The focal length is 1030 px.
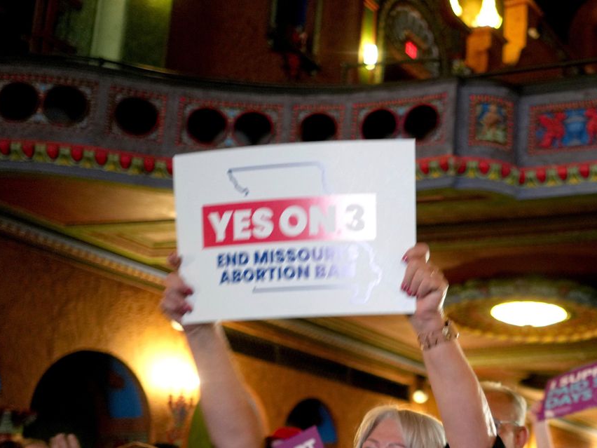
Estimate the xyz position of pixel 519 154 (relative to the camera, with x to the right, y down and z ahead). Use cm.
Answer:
(161, -51, 750)

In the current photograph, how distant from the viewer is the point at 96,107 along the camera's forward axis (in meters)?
7.33

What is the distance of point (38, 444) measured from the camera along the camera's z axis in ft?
12.1

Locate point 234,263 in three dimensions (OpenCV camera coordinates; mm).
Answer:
(-141, 88, 2251)

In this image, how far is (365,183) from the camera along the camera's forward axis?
7.04ft

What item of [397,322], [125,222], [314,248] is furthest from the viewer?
[397,322]

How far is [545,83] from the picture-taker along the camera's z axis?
757 cm

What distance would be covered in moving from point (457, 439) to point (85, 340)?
7.29m

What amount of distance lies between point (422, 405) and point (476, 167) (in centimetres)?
777

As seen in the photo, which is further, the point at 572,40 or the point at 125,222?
the point at 572,40

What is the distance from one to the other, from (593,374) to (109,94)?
3932 mm

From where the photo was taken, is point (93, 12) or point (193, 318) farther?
point (93, 12)

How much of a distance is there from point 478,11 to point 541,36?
6.25 meters

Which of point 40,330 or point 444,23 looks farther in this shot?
point 444,23

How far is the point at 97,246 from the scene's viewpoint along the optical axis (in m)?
9.08

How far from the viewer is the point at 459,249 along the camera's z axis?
8888mm

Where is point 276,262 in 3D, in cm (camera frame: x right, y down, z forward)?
(-5, 8, 220)

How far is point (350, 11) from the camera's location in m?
12.1

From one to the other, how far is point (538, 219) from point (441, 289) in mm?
6199

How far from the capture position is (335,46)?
11.9 m

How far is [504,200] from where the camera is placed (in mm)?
7424

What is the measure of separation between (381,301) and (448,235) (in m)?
6.60

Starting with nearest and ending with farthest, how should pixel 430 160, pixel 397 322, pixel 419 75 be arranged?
1. pixel 430 160
2. pixel 397 322
3. pixel 419 75
